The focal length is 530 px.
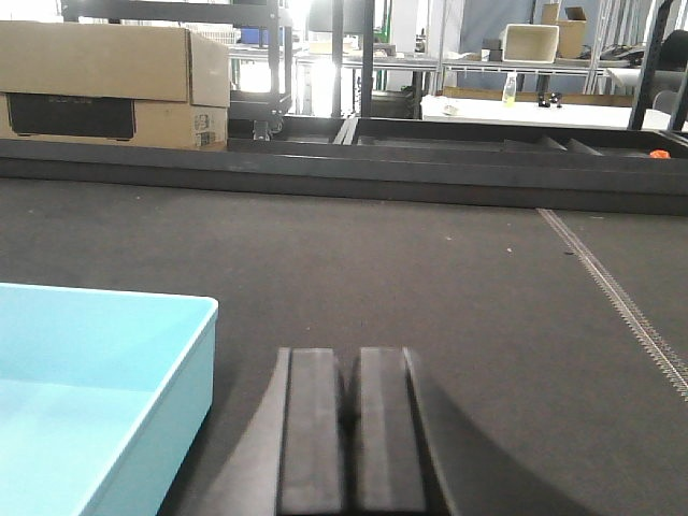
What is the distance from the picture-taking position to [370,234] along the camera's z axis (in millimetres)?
845

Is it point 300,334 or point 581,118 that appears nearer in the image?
point 300,334

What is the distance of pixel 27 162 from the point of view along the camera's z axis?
1067 mm

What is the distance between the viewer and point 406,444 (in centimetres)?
8.3

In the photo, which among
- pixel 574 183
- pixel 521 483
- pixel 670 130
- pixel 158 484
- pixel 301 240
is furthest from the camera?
pixel 670 130

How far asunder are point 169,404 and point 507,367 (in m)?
0.339

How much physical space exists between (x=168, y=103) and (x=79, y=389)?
0.629 m

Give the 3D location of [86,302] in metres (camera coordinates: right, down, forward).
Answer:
(-0.227, 0.055, 0.469)

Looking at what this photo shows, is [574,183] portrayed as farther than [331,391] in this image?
Yes

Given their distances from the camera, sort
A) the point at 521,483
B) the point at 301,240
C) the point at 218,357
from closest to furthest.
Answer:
the point at 521,483 → the point at 218,357 → the point at 301,240

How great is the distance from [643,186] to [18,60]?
3.801 ft

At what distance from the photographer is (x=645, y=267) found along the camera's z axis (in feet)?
2.523

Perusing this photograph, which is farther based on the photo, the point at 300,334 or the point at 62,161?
the point at 62,161

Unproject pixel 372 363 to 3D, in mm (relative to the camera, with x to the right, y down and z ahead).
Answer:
(5, 24, 102)

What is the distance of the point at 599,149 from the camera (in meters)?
1.733

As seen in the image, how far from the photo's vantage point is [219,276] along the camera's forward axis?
70.6cm

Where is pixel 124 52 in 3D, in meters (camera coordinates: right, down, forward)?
(-0.390, -0.335, 0.944)

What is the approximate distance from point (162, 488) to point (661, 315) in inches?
23.10

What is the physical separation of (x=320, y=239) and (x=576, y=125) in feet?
4.681

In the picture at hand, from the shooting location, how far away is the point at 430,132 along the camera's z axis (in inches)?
69.25

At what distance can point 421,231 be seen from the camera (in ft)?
2.838

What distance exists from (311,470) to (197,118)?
1015mm

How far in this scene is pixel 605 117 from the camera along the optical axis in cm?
207.0
